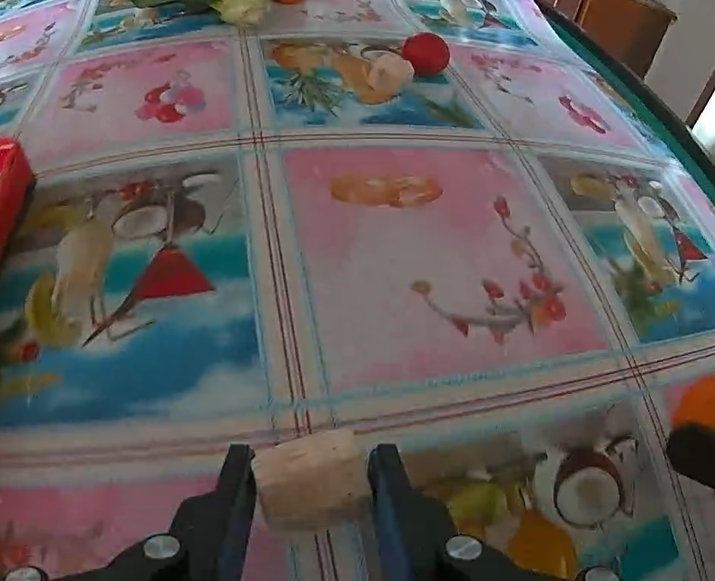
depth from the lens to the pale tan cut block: 9.7 cm
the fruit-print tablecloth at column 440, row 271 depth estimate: 18.8 cm
